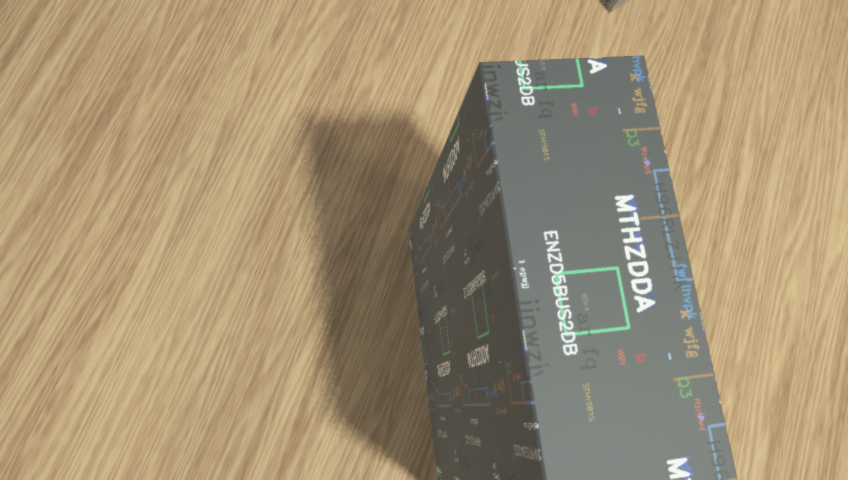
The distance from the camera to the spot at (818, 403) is 17.1 in.
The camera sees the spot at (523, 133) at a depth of 8.4 in.
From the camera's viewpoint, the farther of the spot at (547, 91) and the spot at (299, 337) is the spot at (299, 337).
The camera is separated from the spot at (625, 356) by 7.9 in.
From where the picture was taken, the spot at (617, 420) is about 7.7 in away.
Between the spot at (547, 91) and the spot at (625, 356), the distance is 3.5 in.
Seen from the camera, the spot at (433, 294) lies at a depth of 13.8 in.
